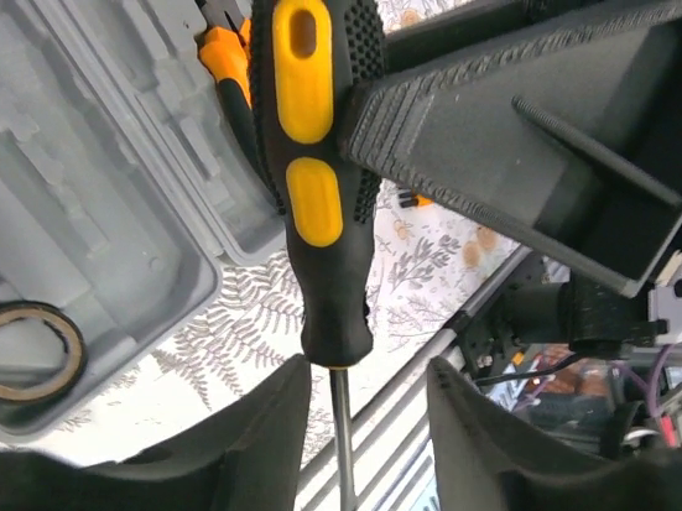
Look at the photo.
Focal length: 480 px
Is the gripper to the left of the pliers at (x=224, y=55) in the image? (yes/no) No.
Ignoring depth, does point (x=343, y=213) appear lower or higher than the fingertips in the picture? In the picture, point (x=343, y=213) appears higher than the fingertips.
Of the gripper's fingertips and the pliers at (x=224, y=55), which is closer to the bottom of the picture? The gripper's fingertips are nearer the bottom of the picture than the pliers at (x=224, y=55).
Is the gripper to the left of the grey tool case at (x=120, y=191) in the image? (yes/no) No.
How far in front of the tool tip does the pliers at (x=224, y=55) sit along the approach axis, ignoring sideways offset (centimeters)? Close to 19.0 cm.
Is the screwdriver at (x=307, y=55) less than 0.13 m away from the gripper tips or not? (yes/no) Yes.
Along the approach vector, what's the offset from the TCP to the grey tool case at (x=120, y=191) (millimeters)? Something like 112 mm.
